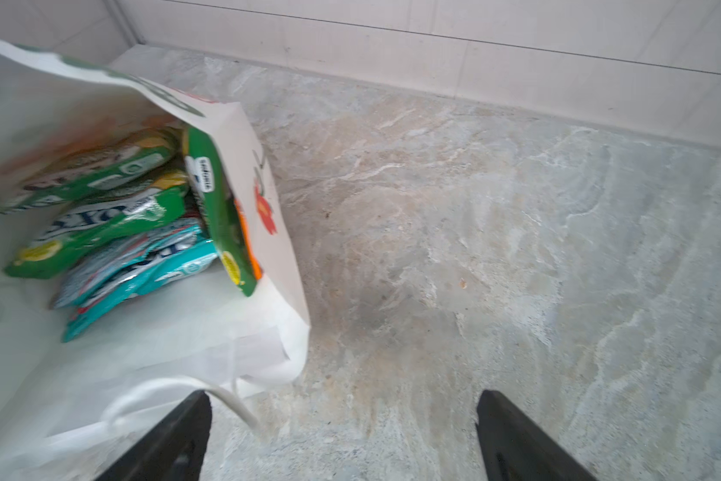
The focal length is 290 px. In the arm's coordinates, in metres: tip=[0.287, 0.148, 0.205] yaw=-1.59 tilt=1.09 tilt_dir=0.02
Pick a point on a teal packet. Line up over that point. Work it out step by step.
Teal packet: at (180, 260)
Spot straight below the gripper: (356, 444)
Offset right in the image ≈ -0.142 m
Offset up in the image ≈ 0.120 m
Image right, in the arm's axes = (cos(yaw), sin(yaw)) = (cos(-1.59), sin(-1.59)) = (-0.019, -1.000)
Image up, in the arm's axes = (-sin(yaw), cos(yaw)) = (1.000, -0.019)
Move = offset right · image right + offset up · image up = -0.142 · (-0.019, -1.000) + 0.120 · (1.000, -0.019) = (0.123, 0.140) m
Goal = tip + move = (0.287, 0.148) + (0.123, 0.140) = (0.410, 0.288) m
Length of the move = √(0.123² + 0.140²) = 0.186 m
Already lined up (within 0.02 m)? 0.186 ≥ 0.02, so no
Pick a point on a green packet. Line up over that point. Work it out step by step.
Green packet: at (145, 204)
Spot straight below the gripper: (356, 444)
Offset right in the image ≈ -0.151 m
Offset up in the image ≈ 0.139 m
Image right, in the arm's axes = (cos(yaw), sin(yaw)) = (cos(-1.59), sin(-1.59)) = (-0.019, -1.000)
Image up, in the arm's axes = (-sin(yaw), cos(yaw)) = (1.000, -0.019)
Move = offset right · image right + offset up · image up = -0.151 · (-0.019, -1.000) + 0.139 · (1.000, -0.019) = (0.142, 0.148) m
Goal = tip + move = (0.287, 0.148) + (0.142, 0.148) = (0.429, 0.296) m
Length of the move = √(0.142² + 0.148²) = 0.205 m
Already lined up (within 0.02 m)? 0.205 ≥ 0.02, so no
